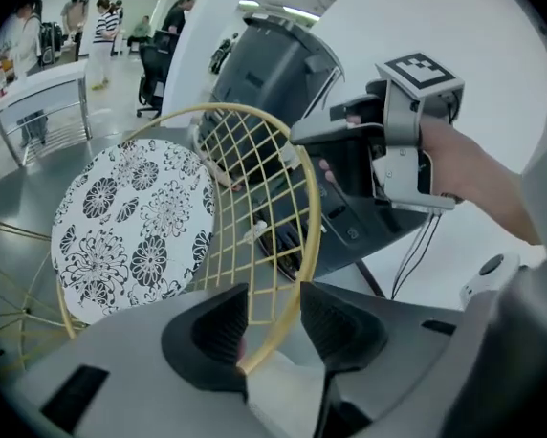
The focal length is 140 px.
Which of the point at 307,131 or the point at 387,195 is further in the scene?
the point at 307,131

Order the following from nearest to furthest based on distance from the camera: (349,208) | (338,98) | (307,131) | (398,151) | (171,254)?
(398,151) < (307,131) < (171,254) < (349,208) < (338,98)

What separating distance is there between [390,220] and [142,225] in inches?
30.00

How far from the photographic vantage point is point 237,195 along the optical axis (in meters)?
1.043

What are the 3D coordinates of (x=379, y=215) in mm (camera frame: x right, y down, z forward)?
(414, -9, 491)

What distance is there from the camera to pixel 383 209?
1.547ft

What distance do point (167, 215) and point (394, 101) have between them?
0.384m

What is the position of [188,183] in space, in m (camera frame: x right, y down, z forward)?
(-0.195, -0.081, 0.300)

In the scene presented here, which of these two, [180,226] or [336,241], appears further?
[336,241]

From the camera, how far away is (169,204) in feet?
0.901

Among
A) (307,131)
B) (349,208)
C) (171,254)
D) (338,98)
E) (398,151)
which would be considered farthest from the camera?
(338,98)

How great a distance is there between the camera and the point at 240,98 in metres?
0.623

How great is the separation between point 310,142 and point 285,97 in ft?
2.256

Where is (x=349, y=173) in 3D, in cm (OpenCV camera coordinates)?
(9.5, -5.6, 16.3)

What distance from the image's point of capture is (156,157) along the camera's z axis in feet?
0.969

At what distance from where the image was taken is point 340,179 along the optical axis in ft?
0.574

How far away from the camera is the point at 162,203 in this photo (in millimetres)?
270

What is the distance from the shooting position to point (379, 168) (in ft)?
0.369

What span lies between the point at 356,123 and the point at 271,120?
15.8 centimetres

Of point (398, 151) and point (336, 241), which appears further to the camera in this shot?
point (336, 241)

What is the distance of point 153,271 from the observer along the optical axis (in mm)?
220

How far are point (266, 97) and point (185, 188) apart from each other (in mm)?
615

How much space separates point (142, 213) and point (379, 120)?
422mm
